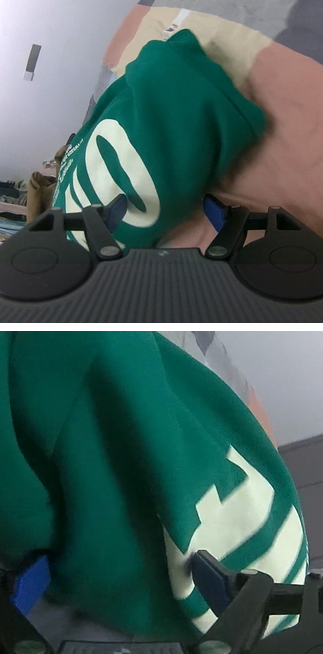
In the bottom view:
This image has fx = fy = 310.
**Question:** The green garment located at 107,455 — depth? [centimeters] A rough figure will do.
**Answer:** 12 cm

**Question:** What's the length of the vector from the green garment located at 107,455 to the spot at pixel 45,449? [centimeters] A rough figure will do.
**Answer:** 3 cm

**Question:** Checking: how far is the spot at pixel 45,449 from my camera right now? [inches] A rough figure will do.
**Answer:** 5 in

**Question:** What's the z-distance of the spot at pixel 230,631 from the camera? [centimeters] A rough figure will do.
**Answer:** 7 cm

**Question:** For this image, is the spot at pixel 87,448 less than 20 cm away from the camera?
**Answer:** Yes

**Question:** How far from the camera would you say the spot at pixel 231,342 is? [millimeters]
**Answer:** 1661 mm

